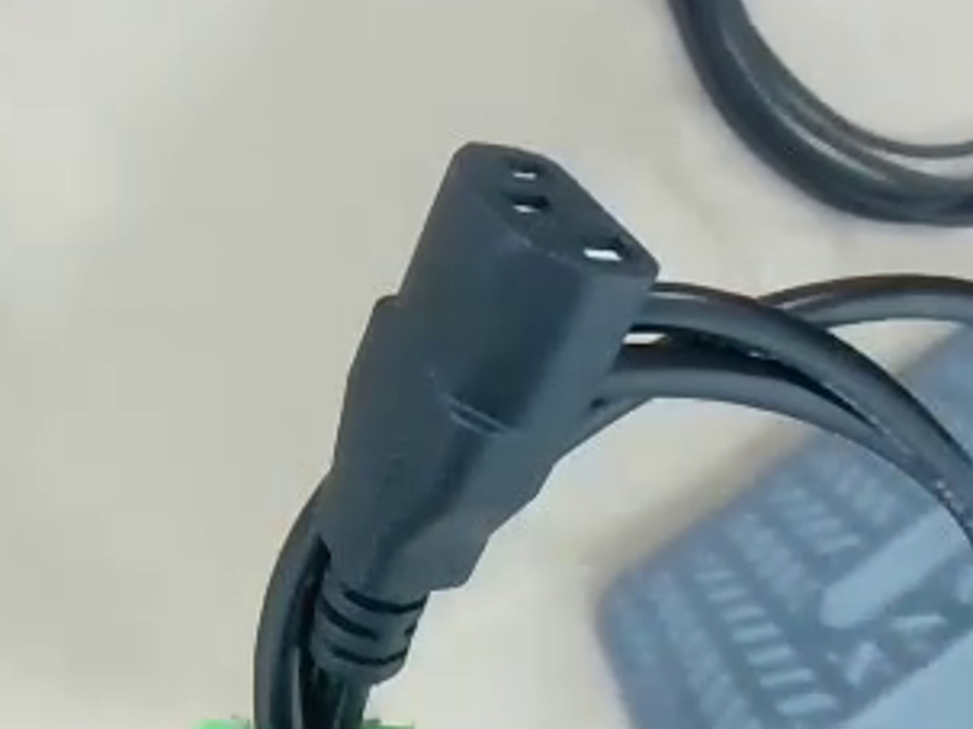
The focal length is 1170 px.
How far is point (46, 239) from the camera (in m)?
0.308
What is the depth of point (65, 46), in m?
0.288
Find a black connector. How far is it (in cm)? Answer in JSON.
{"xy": [483, 364], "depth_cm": 10.0}
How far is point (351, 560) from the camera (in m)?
0.118
